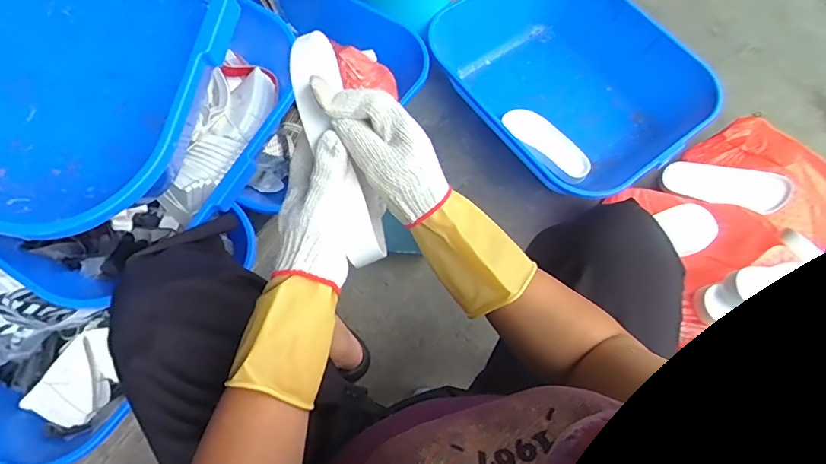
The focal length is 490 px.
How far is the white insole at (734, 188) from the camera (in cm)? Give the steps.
Edge pixels: (662, 170), (789, 198)
Real size ≈ 28.0 cm
Size in the image = √((789 − 662)² + (198 − 170)²) = 130 px
Depth = focal length × real size ÷ size in the image = 490 × 28.0 ÷ 130 = 105.5 cm
